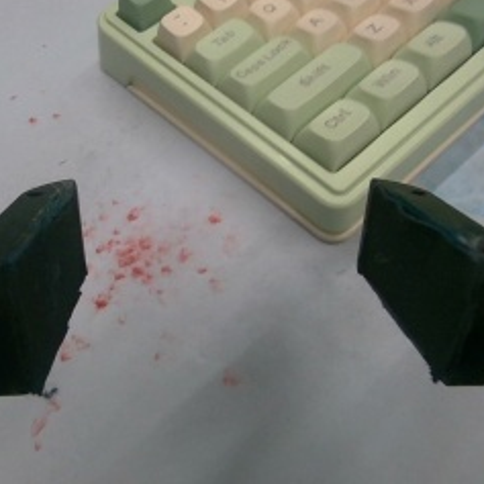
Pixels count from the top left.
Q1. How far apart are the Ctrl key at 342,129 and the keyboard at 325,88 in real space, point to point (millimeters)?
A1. 18

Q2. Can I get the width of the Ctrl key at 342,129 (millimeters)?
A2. 23

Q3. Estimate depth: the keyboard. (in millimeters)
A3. 145

